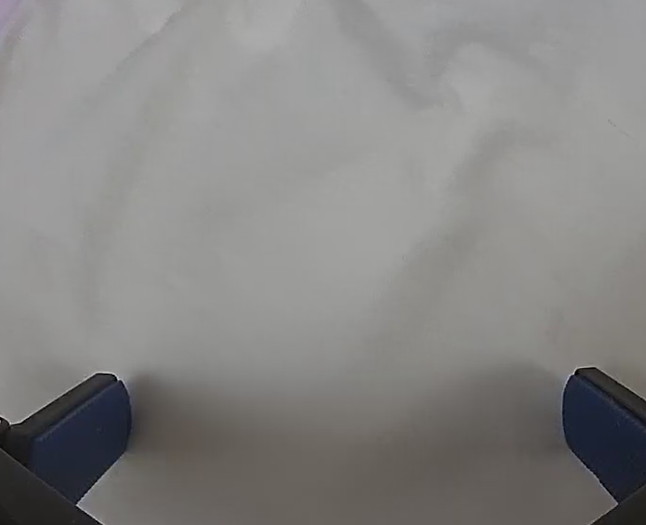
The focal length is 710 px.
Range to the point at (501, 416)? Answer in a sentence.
The image puts the point at (501, 416) at a depth of 15 cm.
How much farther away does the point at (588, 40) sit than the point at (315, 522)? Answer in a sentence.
The extra depth of the point at (588, 40) over the point at (315, 522) is 7 cm.
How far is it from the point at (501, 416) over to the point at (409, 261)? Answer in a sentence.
In the real scene, the point at (501, 416) and the point at (409, 261) are separated by 4 cm, point to point.
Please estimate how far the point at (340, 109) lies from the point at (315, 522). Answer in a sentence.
The point at (340, 109) and the point at (315, 522) sit about 11 cm from each other.
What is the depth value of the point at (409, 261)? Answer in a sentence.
The distance from the camera to the point at (409, 261) is 17 cm.
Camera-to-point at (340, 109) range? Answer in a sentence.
The distance between the lens and the point at (340, 109) is 19 cm.
